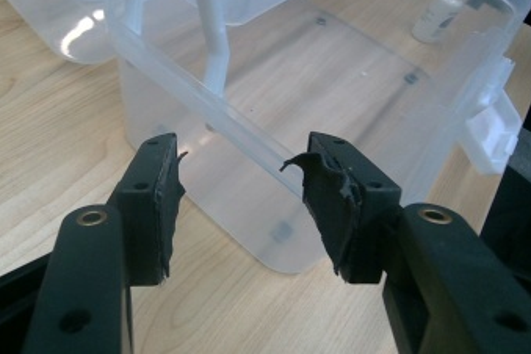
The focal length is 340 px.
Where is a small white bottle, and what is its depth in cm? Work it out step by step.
Pixel: (448, 2)
Edges: (431, 2), (452, 17)
Apparent size = sqrt((452 - 431)^2 + (17 - 2)^2) = 26 px
Real size ≈ 3.0 cm
Distance = focal length * real size / apparent size = 340 * 3.0 / 26 = 39.2 cm
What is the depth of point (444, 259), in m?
0.060
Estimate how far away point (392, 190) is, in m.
0.078
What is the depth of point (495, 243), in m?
0.315
